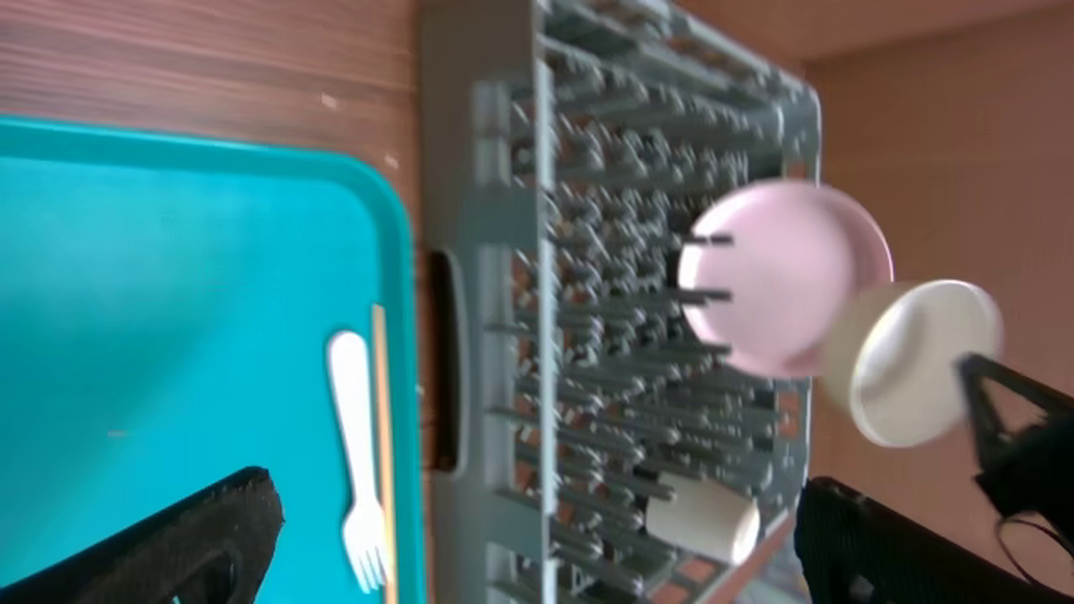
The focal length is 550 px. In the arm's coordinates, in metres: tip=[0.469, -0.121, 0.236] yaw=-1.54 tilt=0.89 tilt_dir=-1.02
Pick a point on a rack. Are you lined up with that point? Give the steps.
Rack: at (606, 114)
Going straight down, the gripper lands at: (167, 351)
Gap right in the picture ≈ 0.294 m
Gap up in the picture ≈ 0.163 m
Picture right, in the arm's axes = (cos(yaw), sin(yaw)) = (cos(-1.54), sin(-1.54)) = (0.031, -1.000)
Picture up, in the arm's axes = (-sin(yaw), cos(yaw)) = (1.000, 0.031)
Move = gap right × picture right + gap up × picture up = 0.294 × (0.031, -1.000) + 0.163 × (1.000, 0.031) = (0.172, -0.289) m
New position = tip + move = (0.469, -0.121) + (0.172, -0.289) = (0.641, -0.410) m
Length of the move = √(0.172² + (-0.289)²) = 0.336 m
Lined up (within 0.02 m)? 0.336 ≥ 0.02, so no
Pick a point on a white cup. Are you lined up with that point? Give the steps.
White cup: at (707, 522)
Going straight down, the gripper lands at: (167, 351)
Gap right in the picture ≈ 0.383 m
Gap up in the picture ≈ -0.185 m
Picture right, in the arm's axes = (cos(yaw), sin(yaw)) = (cos(-1.54), sin(-1.54)) = (0.031, -1.000)
Picture up, in the arm's axes = (-sin(yaw), cos(yaw)) = (1.000, 0.031)
Move = gap right × picture right + gap up × picture up = 0.383 × (0.031, -1.000) + (-0.185) × (1.000, 0.031) = (-0.173, -0.389) m
New position = tip + move = (0.469, -0.121) + (-0.173, -0.389) = (0.296, -0.510) m
Length of the move = √((-0.173)² + (-0.389)²) = 0.426 m
Lined up (within 0.02 m)? 0.426 ≥ 0.02, so no
